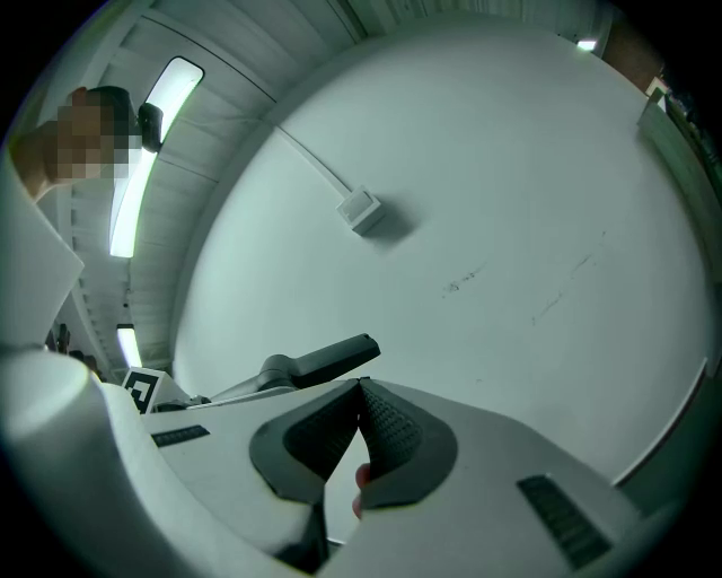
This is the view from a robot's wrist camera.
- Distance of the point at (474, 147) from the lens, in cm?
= 29.7
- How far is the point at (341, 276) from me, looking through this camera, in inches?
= 17.2
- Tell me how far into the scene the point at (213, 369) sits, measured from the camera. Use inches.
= 32.9
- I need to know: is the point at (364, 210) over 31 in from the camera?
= no
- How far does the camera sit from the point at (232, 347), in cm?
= 69.2
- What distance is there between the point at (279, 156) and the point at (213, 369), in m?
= 1.282
